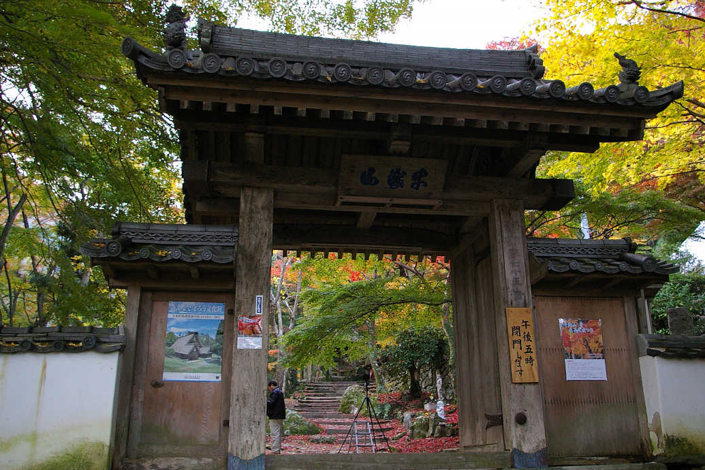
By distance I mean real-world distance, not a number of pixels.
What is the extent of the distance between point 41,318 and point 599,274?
49.4 ft

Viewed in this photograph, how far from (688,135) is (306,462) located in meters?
11.5

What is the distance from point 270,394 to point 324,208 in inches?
271

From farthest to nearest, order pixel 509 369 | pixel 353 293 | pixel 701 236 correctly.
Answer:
pixel 701 236
pixel 353 293
pixel 509 369

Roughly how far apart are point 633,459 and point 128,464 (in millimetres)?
6164

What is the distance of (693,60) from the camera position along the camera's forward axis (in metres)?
9.64

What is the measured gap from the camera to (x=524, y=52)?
772 cm

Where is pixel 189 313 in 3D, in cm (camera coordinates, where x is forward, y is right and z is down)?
(648, -204, 99)

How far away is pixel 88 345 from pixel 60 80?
4164mm

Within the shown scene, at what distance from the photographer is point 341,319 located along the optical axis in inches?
430

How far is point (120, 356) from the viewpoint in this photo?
5862mm

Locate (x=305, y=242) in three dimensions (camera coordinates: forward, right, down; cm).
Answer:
(897, -82, 12)

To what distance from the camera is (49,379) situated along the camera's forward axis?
5569mm

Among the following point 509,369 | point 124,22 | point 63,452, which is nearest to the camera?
point 63,452

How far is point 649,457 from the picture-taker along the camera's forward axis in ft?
21.2

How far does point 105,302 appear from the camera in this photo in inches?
430

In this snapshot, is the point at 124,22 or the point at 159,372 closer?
the point at 159,372

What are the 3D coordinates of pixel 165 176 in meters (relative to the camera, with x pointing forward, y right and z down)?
(12.81, -4.61, -1.46)

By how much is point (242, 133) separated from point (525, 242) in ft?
13.1

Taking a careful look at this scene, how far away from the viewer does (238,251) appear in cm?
625

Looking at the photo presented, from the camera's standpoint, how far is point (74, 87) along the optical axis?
769cm

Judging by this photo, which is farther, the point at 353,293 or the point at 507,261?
the point at 353,293

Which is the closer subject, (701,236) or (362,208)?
(362,208)
